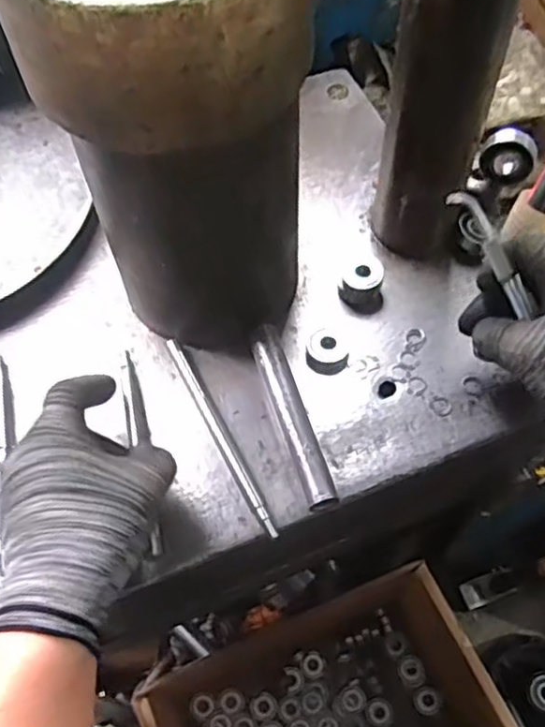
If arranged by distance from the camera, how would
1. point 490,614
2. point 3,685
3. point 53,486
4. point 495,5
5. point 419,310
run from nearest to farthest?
point 3,685 → point 53,486 → point 495,5 → point 419,310 → point 490,614

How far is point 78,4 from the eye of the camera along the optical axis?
11.37 inches

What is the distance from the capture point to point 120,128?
1.087ft

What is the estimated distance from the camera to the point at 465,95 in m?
0.444

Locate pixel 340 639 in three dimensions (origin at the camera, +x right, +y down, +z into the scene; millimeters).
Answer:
(81, 329, 766)

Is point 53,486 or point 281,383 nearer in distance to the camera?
point 53,486

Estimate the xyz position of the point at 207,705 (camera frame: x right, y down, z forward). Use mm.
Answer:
(-76, 398, 738)

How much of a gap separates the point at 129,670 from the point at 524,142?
67.3 centimetres

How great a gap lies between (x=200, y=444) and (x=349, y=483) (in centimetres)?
10.4

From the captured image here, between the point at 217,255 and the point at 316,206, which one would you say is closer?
the point at 217,255

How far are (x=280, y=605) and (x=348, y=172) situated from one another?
0.470 meters

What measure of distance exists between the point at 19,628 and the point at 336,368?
0.275m

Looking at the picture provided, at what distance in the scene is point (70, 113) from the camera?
0.342 metres

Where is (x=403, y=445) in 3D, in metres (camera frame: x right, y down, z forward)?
(0.090, 0.058, 0.461)

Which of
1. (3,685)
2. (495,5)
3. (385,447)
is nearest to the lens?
(3,685)

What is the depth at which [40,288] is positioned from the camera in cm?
54.0

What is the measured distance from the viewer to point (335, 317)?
518mm

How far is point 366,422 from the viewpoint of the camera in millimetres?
470

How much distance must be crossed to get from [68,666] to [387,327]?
320 millimetres

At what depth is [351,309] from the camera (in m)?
0.519

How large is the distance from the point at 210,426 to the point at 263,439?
0.123 ft

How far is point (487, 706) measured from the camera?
0.587 metres

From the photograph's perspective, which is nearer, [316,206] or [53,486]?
[53,486]
